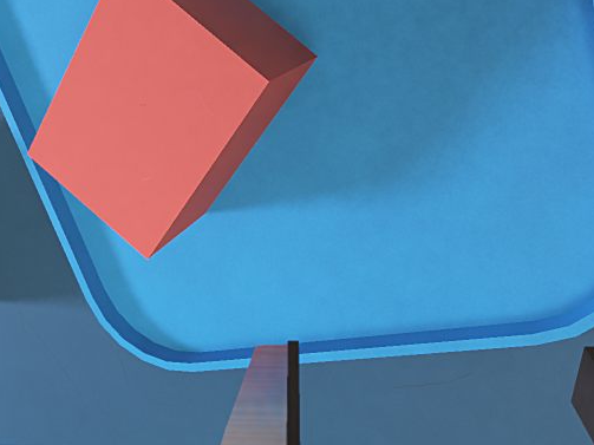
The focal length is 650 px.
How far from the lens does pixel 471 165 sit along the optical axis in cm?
18.1

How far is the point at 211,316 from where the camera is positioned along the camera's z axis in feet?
0.773

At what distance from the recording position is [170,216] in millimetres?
179

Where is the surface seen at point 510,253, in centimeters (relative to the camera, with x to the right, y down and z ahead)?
(6.0, 0.9, 18.7)

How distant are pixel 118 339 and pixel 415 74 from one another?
148 millimetres

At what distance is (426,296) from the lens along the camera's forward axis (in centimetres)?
20.2

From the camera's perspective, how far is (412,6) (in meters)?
0.170

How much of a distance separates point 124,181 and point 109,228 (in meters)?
0.062

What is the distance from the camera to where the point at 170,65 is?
6.33 inches

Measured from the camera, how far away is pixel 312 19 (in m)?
0.181

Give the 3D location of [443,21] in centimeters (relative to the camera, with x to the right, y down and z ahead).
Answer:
(3.8, -5.2, 16.9)

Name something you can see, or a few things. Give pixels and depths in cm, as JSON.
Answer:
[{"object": "block", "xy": [165, 96], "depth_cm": 16.5}, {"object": "tray", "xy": [380, 154], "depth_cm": 18.9}]

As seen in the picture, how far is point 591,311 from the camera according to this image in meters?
0.180

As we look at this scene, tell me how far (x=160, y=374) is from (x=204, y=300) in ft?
0.158
